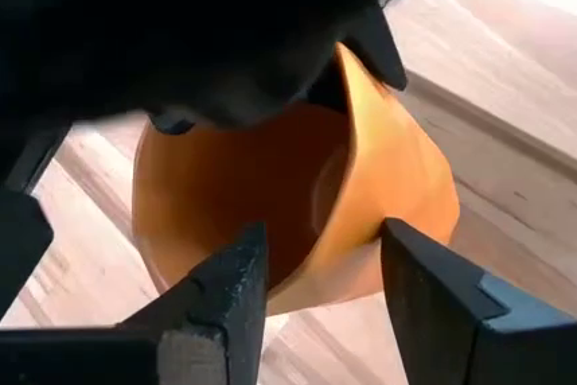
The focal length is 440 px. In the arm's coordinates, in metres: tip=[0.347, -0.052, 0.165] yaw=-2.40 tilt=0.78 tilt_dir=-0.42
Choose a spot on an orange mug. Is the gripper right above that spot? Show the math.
Orange mug: at (293, 182)
Where the gripper would land: (327, 237)
Offset right in the picture ≈ -0.025 m
Offset up in the picture ≈ 0.030 m
Picture right, in the arm's axes = (cos(yaw), sin(yaw)) = (cos(-2.40), sin(-2.40)) = (-0.737, -0.675)
Picture up, in the arm's axes = (-sin(yaw), cos(yaw)) = (0.675, -0.737)
Move = offset right * picture right + offset up * picture up = -0.025 * (-0.737, -0.675) + 0.030 * (0.675, -0.737) = (0.039, -0.005) m
Goal = tip + move = (0.347, -0.052) + (0.039, -0.005) = (0.386, -0.057) m
Distance to move = sqrt(0.039^2 + (-0.005)^2) = 0.039 m
Lined up (within 0.02 m)? 0.039 >= 0.02, so no
